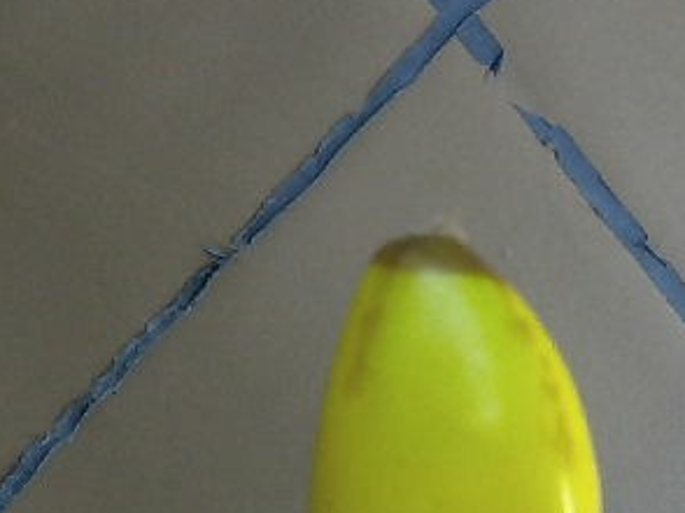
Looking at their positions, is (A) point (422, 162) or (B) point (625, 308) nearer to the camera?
(A) point (422, 162)

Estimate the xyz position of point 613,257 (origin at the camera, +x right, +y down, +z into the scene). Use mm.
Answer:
(104, 0, 412)

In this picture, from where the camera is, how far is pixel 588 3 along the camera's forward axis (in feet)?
1.216

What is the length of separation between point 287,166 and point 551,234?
0.108m

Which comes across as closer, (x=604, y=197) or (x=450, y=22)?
(x=450, y=22)

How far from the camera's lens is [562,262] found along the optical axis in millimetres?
403

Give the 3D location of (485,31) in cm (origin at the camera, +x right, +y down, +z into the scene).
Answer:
(4.8, -7.5, 35.9)

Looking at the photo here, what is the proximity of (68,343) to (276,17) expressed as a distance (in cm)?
11.9

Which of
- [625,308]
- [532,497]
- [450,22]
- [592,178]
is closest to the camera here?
[532,497]

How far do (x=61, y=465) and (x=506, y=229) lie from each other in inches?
6.75

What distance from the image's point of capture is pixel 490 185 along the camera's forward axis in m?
0.379

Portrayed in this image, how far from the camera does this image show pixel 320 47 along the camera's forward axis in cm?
33.8

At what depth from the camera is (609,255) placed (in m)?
0.410

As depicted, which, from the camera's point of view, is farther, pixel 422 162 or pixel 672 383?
pixel 672 383

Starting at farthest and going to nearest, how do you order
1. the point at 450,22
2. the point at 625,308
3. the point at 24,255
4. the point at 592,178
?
the point at 625,308 > the point at 592,178 > the point at 450,22 > the point at 24,255

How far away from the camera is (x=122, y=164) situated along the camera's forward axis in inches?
12.83

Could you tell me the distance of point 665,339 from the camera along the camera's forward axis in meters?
0.435

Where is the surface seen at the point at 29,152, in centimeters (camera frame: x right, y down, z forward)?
(-9.0, -3.0, 31.4)

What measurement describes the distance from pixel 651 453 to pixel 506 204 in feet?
0.466

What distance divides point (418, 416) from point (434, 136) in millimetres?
223

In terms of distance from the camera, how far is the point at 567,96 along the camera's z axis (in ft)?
1.247

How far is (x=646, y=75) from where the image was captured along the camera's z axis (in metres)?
0.390

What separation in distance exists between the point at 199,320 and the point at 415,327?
0.670ft
